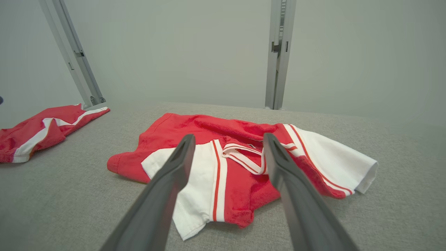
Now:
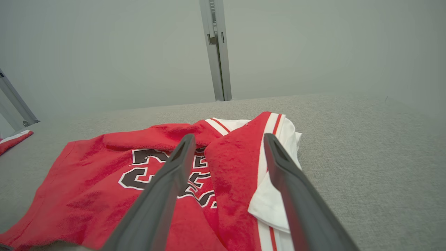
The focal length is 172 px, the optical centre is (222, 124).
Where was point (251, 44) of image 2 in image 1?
[314, 57]
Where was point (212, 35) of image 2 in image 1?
[276, 43]
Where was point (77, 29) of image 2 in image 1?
[153, 24]
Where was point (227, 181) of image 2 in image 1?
hidden
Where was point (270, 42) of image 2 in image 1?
[336, 58]
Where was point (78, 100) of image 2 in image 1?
[140, 86]
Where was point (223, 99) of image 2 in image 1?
[273, 107]
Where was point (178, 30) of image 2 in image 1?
[244, 36]
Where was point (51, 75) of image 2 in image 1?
[123, 61]
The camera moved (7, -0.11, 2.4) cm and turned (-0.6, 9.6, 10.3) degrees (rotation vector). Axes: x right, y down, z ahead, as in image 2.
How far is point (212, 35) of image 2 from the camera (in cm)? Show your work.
Match in image 1: (276, 43)
Lens distortion: small
Corrected for the turn = (276, 43) rotated by (0.6, -9.6, -10.3) degrees = (231, 38)
Shift in x = 231 - 212 = 19 px
Pixels from centre = 231 - 222 = 9 px
Depth = (focal length * move right - pixels from centre * move ahead) / shift = (172 * 7 - 9 * 2.4) / 19 = (1204 - 21.6) / 19 = 1182.4 / 19 = 62.2 cm
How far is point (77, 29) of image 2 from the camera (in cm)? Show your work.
Match in image 1: (153, 24)
Lens distortion: too large to triangulate
Estimated depth: about 63.0 cm
